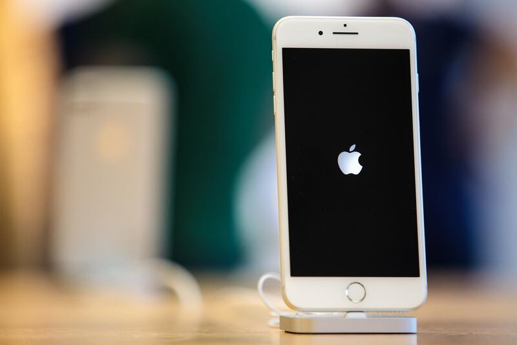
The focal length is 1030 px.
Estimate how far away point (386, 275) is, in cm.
55.8
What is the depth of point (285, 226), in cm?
55.2
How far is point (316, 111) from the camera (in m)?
0.569
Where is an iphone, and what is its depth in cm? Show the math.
Pixel: (349, 164)
Opposite edges: (337, 17), (357, 309)
Apparent size = sqrt((357 - 337)^2 + (309 - 17)^2) = 293 px
True size ≈ 16.0 cm
Distance from the camera = focal length * true size / apparent size = 1030 * 16.0 / 293 = 56.2 cm
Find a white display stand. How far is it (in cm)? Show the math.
Pixel: (347, 323)
Opposite edges: (280, 322), (415, 325)
Apparent size = sqrt((415 - 280)^2 + (325 - 322)^2) = 135 px
True size ≈ 7.0 cm
Distance from the camera = focal length * true size / apparent size = 1030 * 7.0 / 135 = 53.4 cm
